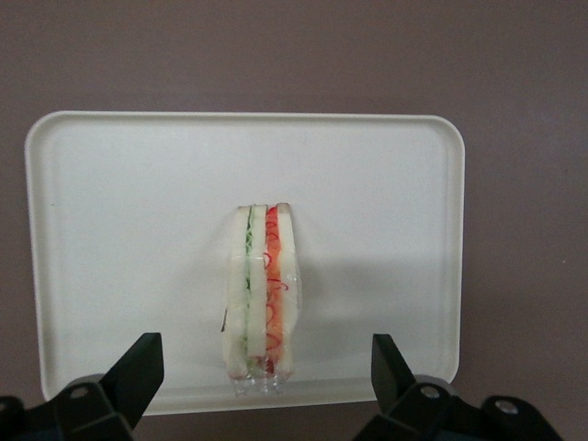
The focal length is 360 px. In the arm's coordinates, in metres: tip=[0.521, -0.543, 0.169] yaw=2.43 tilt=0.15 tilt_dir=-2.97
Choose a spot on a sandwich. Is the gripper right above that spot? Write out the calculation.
Sandwich: at (264, 292)
Going straight down, the gripper lands at: (266, 289)
Error right in the picture ~ -0.001 m
Error up in the picture ~ -0.002 m
Picture right, in the arm's axes = (cos(yaw), sin(yaw)) = (cos(2.43), sin(2.43)) = (-0.757, 0.653)
Picture up, in the arm's axes = (-sin(yaw), cos(yaw)) = (-0.653, -0.757)
Move = error right * picture right + error up * picture up = -0.001 * (-0.757, 0.653) + (-0.002) * (-0.653, -0.757) = (0.002, 0.001) m
Goal = tip + move = (0.521, -0.543) + (0.002, 0.001) = (0.523, -0.542) m
Distance to move = sqrt(0.002**2 + 0.001**2) = 0.002 m
Lined up (within 0.02 m)? 0.002 < 0.02, so yes
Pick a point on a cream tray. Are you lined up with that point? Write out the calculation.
Cream tray: at (120, 203)
Going straight down, the gripper lands at: (266, 289)
Error right in the picture ~ -0.124 m
Error up in the picture ~ 0.065 m
Picture right, in the arm's axes = (cos(yaw), sin(yaw)) = (cos(2.43), sin(2.43)) = (-0.757, 0.653)
Picture up, in the arm's axes = (-sin(yaw), cos(yaw)) = (-0.653, -0.757)
Move = error right * picture right + error up * picture up = -0.124 * (-0.757, 0.653) + 0.065 * (-0.653, -0.757) = (0.051, -0.130) m
Goal = tip + move = (0.521, -0.543) + (0.051, -0.130) = (0.572, -0.673) m
Distance to move = sqrt(0.051**2 + (-0.130)**2) = 0.140 m
Lined up (within 0.02 m)? 0.140 >= 0.02, so no
